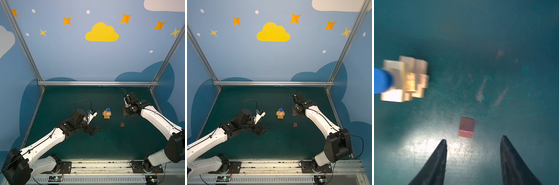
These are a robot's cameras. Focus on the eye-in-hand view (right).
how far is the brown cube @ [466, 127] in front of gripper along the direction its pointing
About 9.6 centimeters.
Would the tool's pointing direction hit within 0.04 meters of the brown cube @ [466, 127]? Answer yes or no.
No.
